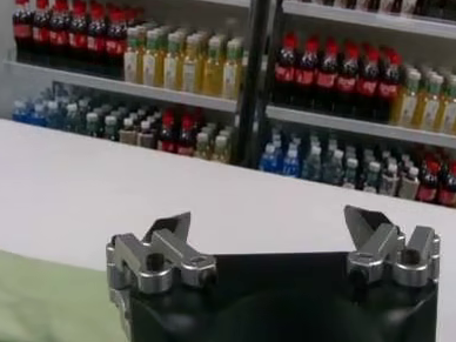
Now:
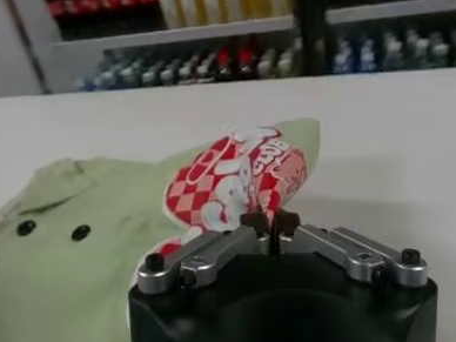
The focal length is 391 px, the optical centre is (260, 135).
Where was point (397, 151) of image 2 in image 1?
[278, 241]
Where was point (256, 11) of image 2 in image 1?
[207, 88]
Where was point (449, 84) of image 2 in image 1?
[332, 198]
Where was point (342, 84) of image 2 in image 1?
[256, 178]
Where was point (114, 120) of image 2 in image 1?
[58, 159]
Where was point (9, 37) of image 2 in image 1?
out of view
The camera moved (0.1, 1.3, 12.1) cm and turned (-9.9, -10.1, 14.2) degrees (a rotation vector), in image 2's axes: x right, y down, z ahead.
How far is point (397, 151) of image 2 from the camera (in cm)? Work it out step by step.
In image 1: (278, 241)
Lens distortion: small
Corrected for the turn = (278, 241) rotated by (9.9, 10.1, -14.2) degrees = (364, 157)
Parallax in x = 364 - 397 = -33 px
Pixels from centre = 364 - 260 = 104 px
Depth = (focal length * move right - pixels from centre * move ahead) / parallax = (391 * 0.1 - 104 * 12.1) / (-33) = (39.1 - 1258.4) / (-33) = -1219.3 / (-33) = 36.9 cm
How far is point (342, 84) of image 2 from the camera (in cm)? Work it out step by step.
In image 1: (256, 178)
Lens distortion: small
Corrected for the turn = (256, 178) rotated by (9.9, 10.1, -14.2) degrees = (327, 102)
Parallax in y = 102 - 84 = 18 px
Pixels from centre = 102 - 135 = -33 px
Depth = (focal length * move down - pixels from centre * move ahead) / parallax = (391 * 1.3 - (-33) * 12.1) / 18 = (508.3 - (-399.3)) / 18 = 907.6 / 18 = 50.4 cm
